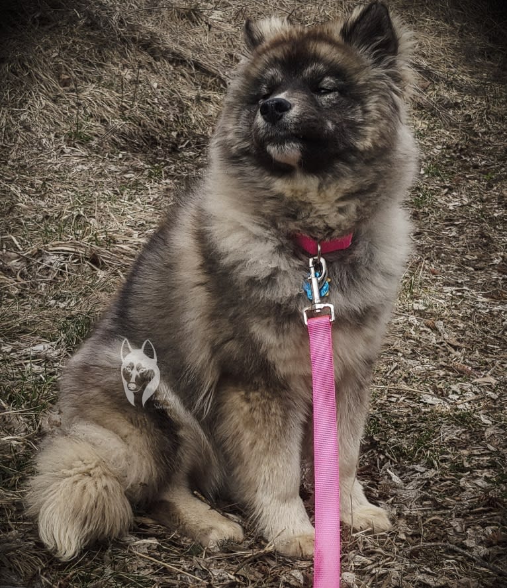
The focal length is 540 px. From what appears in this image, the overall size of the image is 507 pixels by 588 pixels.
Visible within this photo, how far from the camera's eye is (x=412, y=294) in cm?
452

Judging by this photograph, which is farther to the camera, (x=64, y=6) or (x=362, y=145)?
(x=64, y=6)

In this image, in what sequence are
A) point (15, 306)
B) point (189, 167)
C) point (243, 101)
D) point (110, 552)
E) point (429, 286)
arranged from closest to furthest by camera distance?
point (110, 552) < point (243, 101) < point (15, 306) < point (429, 286) < point (189, 167)

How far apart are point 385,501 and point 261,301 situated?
128 cm

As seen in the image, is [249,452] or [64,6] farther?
[64,6]

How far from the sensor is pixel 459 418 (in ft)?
10.5

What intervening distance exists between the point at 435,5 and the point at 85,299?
24.5 feet

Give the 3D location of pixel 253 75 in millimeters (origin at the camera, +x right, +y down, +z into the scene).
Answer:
(2, -1027, 2555)

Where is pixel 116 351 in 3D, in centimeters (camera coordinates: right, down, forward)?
(-65, 28, 260)

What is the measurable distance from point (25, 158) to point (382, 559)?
15.3 feet

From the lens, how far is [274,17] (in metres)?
2.80

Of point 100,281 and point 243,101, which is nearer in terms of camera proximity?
point 243,101

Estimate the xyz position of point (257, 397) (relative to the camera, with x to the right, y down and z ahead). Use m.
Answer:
(0.02, 0.44, 2.30)

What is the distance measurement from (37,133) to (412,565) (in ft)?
16.4

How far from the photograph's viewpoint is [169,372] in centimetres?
254

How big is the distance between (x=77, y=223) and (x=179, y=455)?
9.33ft

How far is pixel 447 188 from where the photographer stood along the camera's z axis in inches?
234

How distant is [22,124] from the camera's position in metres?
5.39

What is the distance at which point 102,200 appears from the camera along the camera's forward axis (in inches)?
196

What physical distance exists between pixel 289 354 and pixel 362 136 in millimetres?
978

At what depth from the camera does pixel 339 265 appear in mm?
2342

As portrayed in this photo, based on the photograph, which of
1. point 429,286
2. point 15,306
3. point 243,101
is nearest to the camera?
point 243,101

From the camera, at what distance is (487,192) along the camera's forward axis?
5.95 metres
